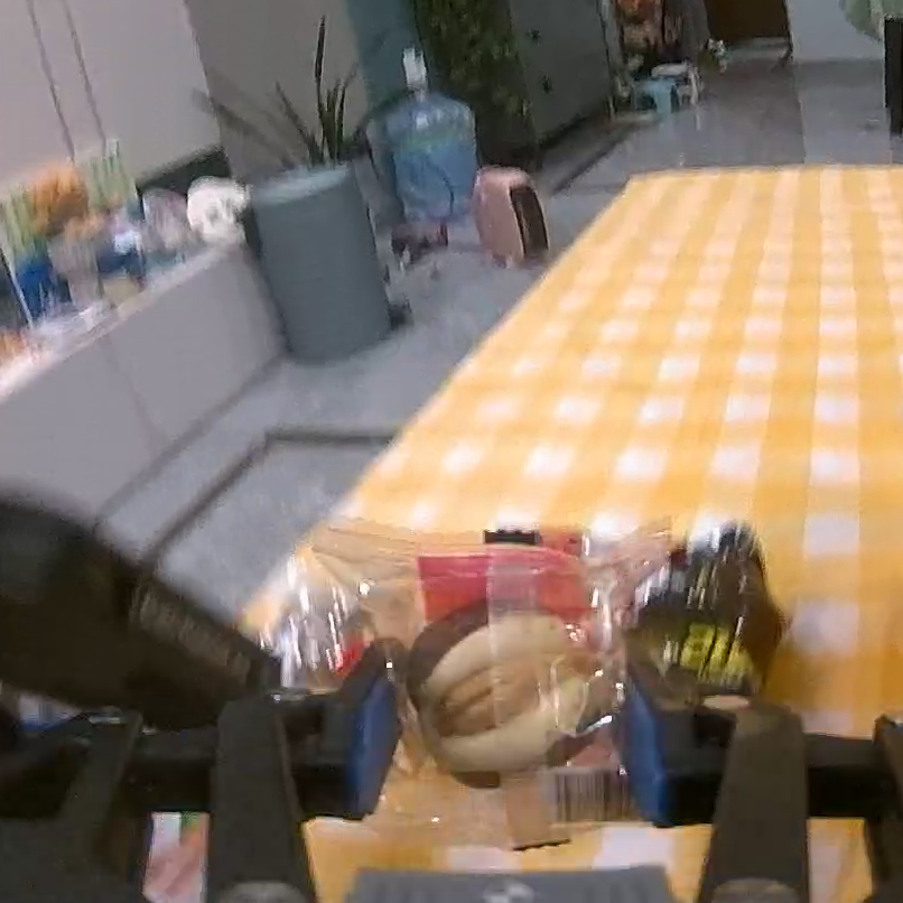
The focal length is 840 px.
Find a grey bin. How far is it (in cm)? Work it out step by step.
Pixel: (319, 257)
Edge pixels: (266, 278), (376, 250)
Span in pixels = √((376 − 266)² + (278 − 250)²) = 114 px
Real span ≈ 24.4 cm
Depth = focal length × real span / span in pixels = 840 × 24.4 / 114 = 179.8 cm
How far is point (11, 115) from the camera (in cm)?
138.5
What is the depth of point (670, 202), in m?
0.88
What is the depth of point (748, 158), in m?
2.76
